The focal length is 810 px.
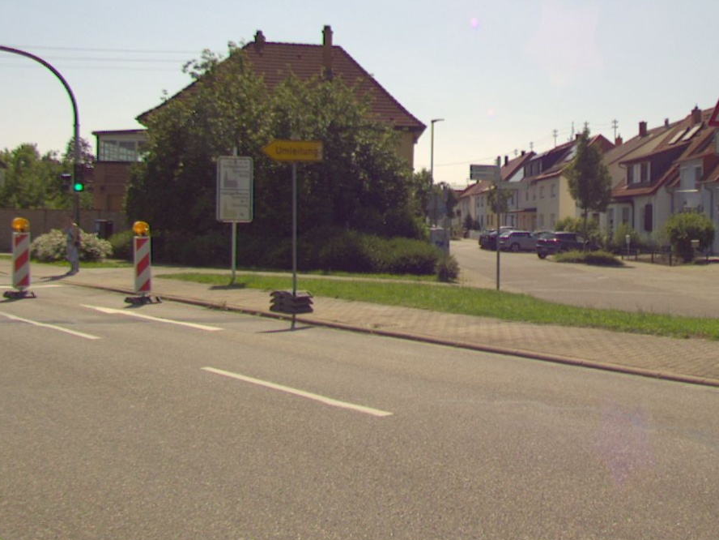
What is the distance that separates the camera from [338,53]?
47146 mm

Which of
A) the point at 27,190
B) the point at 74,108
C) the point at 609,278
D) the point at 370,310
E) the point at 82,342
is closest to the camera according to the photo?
the point at 82,342

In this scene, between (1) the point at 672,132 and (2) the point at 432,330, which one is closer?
(2) the point at 432,330

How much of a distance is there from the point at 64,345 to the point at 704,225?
35384 millimetres

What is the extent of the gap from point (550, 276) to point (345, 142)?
391 inches

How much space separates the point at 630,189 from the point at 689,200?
849 centimetres

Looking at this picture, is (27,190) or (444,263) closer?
(444,263)

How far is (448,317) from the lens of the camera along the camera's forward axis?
44.9ft

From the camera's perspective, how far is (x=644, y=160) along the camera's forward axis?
51.3 m

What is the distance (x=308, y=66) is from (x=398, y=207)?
13.4m

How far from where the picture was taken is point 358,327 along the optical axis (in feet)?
41.9

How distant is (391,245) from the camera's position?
97.4ft

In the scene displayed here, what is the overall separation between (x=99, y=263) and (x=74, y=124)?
6840 mm

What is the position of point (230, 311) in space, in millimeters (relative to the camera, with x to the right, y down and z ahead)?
(-2278, 715, 15488)

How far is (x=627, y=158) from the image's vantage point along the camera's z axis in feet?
193

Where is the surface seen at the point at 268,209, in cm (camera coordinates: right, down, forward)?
(-327, -222, 3095)

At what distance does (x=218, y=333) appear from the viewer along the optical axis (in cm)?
1216

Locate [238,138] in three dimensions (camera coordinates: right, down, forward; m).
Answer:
(-4.56, -4.97, 32.19)

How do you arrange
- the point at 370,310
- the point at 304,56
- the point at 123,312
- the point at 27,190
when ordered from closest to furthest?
1. the point at 370,310
2. the point at 123,312
3. the point at 304,56
4. the point at 27,190

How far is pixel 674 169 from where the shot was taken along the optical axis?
48832mm

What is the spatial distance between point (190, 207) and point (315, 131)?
558 cm

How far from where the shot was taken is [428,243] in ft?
106

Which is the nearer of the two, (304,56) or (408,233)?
(408,233)
